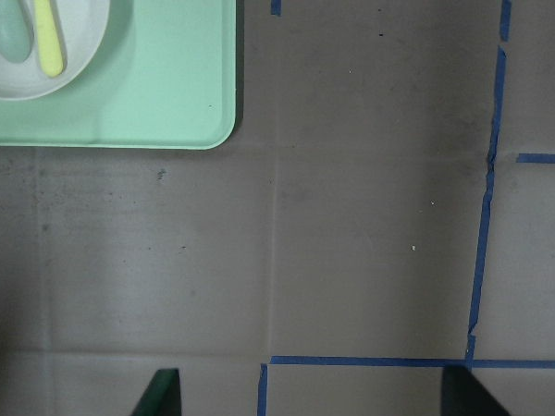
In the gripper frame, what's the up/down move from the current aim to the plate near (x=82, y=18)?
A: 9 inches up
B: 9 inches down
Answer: A
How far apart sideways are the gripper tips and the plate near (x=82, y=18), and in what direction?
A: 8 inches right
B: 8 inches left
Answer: B
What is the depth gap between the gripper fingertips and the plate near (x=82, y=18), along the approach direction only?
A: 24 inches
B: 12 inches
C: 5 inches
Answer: B
